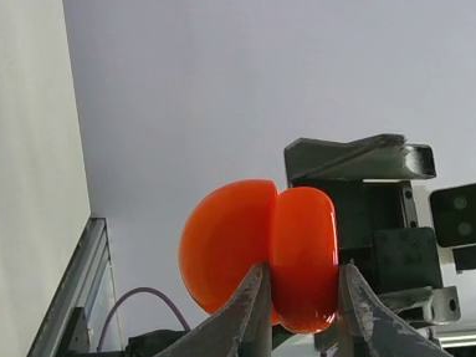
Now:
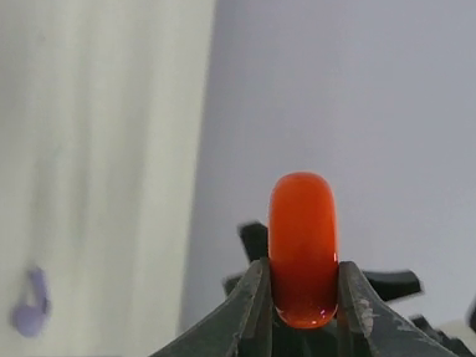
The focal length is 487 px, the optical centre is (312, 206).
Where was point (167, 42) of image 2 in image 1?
out of view
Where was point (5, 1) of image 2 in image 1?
out of view
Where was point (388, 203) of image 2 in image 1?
[274, 43]
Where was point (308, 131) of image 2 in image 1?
out of view
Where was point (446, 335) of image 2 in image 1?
moved
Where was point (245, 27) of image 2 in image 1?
out of view
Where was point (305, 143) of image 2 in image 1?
out of view
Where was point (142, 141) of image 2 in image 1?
out of view
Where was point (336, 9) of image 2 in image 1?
out of view
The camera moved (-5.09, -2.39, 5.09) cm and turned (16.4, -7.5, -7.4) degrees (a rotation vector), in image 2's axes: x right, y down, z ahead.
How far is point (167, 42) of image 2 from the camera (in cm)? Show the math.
Same point in image 1: out of view, so can't triangulate
Estimated depth ≈ 40.9 cm
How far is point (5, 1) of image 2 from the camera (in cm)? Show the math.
Same point in image 1: out of view, so can't triangulate
Estimated depth ≈ 18.4 cm
